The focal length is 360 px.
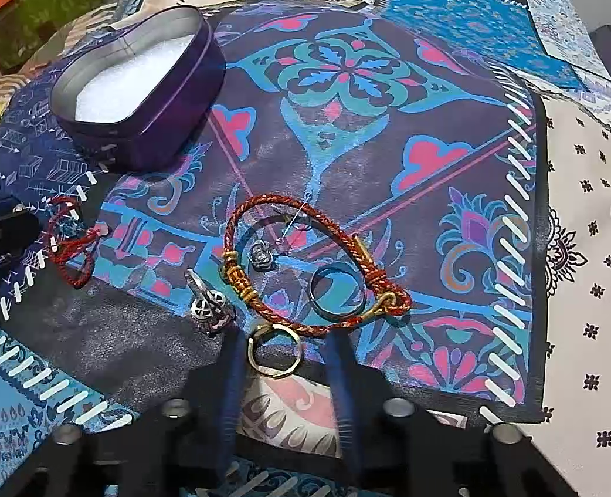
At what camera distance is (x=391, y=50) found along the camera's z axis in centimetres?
18.2

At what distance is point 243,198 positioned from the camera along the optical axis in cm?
15.0

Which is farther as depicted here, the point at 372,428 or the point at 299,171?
the point at 299,171

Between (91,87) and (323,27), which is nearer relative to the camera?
(91,87)

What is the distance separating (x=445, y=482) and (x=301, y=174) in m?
0.126

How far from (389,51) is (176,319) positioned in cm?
17.6

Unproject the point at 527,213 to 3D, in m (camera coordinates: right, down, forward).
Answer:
(0.099, -0.015, 0.140)

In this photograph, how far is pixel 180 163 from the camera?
6.39 inches

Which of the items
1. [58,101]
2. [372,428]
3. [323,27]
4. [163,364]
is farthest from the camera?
[323,27]

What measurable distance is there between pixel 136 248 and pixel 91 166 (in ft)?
0.217

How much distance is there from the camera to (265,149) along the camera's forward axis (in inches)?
6.10

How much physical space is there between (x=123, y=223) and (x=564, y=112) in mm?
232

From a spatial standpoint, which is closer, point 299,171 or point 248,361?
point 248,361

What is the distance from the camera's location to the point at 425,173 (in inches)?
5.73

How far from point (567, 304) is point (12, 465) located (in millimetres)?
228

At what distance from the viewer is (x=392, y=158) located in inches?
5.83

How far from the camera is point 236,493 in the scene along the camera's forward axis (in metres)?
0.088

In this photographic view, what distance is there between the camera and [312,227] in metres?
0.145

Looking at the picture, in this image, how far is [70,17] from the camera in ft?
3.515

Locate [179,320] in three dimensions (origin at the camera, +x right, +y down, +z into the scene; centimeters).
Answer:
(-4.6, 2.6, 12.5)

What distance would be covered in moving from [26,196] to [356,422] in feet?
0.668

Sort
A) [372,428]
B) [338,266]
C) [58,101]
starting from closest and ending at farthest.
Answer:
1. [372,428]
2. [338,266]
3. [58,101]

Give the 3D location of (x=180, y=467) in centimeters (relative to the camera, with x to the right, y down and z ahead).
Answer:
(-2.4, 4.4, 5.9)
